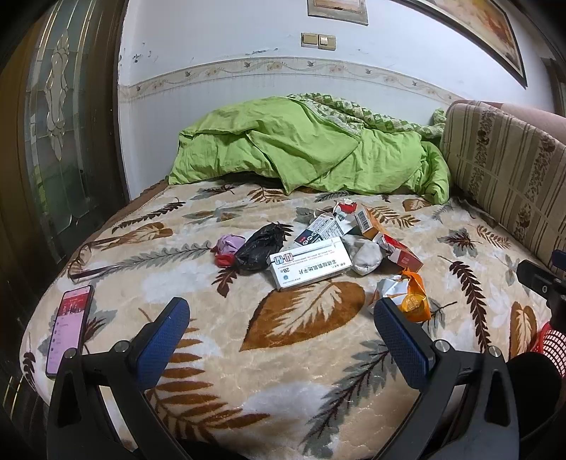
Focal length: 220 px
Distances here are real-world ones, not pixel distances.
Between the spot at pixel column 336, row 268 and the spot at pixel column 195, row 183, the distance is 614 mm.
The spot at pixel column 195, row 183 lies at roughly 713 mm from the camera.
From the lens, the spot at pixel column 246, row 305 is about 253 mm away.
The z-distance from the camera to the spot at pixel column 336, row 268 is 293 mm.
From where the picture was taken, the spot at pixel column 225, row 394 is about 151 mm away.
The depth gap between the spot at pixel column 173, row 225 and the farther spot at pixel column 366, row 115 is 325 mm.
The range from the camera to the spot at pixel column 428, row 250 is 367 mm.
